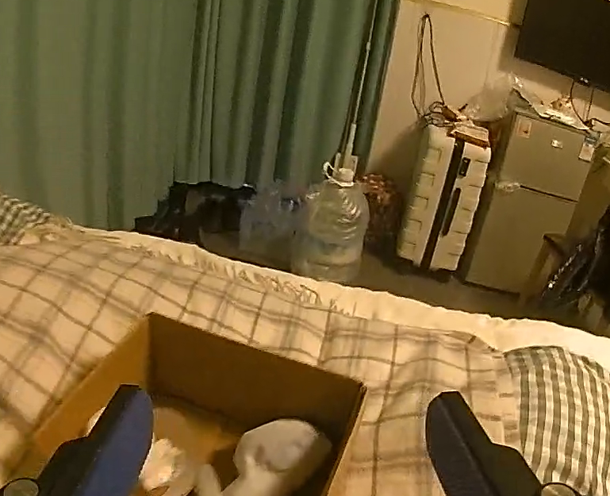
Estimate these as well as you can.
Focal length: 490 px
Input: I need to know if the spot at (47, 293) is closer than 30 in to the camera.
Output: yes
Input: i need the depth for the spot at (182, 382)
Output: About 478 mm.
